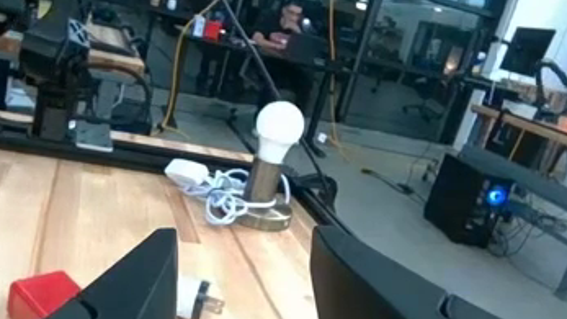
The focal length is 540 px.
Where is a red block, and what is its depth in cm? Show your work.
Position in the image: (40, 293)
Edges: (9, 313), (65, 274)
Apparent size = √((65 − 9)² + (313 − 274)²) = 68 px
True size ≈ 4.9 cm
Distance from the camera = focal length × true size ÷ apparent size = 540 × 4.9 ÷ 68 = 38.9 cm
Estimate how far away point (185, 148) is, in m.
0.858
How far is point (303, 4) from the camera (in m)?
4.045
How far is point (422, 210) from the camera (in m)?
3.560
